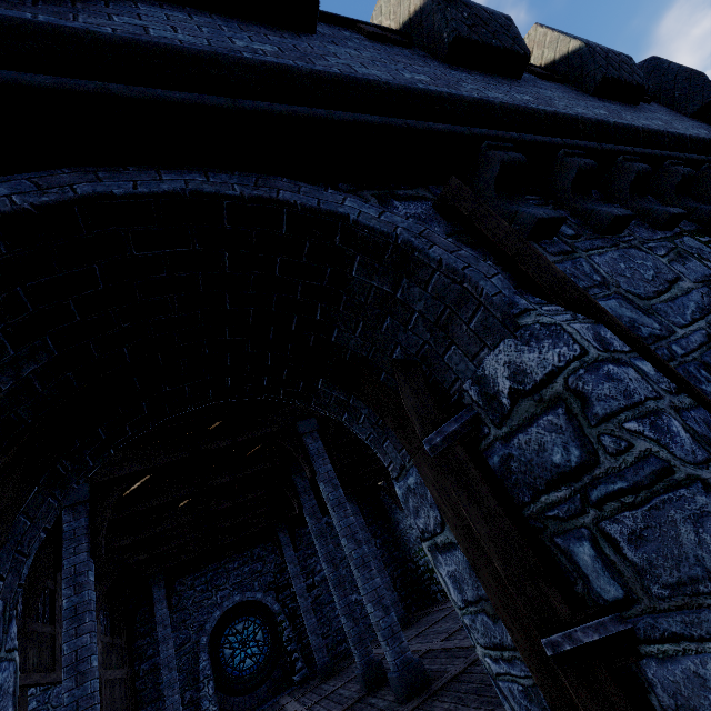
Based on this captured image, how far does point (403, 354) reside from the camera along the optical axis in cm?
264

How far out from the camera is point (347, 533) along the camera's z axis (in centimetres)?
734

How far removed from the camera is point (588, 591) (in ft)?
5.87

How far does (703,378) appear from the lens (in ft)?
6.78

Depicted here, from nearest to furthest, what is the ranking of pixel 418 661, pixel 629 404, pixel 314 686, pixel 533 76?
pixel 629 404, pixel 533 76, pixel 418 661, pixel 314 686

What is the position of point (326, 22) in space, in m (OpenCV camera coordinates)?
(-0.34, -3.83, 4.09)

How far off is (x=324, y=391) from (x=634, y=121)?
5.54m

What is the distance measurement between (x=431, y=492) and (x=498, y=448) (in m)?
0.91

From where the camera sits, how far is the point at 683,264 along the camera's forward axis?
315 centimetres

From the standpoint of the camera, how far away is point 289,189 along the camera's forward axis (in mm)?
2184

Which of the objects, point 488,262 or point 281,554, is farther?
point 281,554

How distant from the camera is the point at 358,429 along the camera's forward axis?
3564 millimetres

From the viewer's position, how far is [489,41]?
4273 millimetres

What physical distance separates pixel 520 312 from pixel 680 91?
9.29 m

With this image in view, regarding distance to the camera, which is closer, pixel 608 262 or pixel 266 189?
pixel 266 189

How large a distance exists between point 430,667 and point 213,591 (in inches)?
468

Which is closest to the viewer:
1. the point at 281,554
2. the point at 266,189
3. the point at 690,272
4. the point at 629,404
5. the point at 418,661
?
the point at 629,404

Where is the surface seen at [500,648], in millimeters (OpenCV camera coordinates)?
(1012, 2043, 2480)

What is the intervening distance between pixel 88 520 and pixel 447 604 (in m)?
12.6

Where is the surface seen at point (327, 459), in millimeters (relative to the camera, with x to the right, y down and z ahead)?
(-659, 2417, 8273)

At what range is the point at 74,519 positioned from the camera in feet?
21.1

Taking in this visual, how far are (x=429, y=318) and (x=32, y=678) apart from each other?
10.3m

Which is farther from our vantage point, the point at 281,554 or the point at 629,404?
the point at 281,554
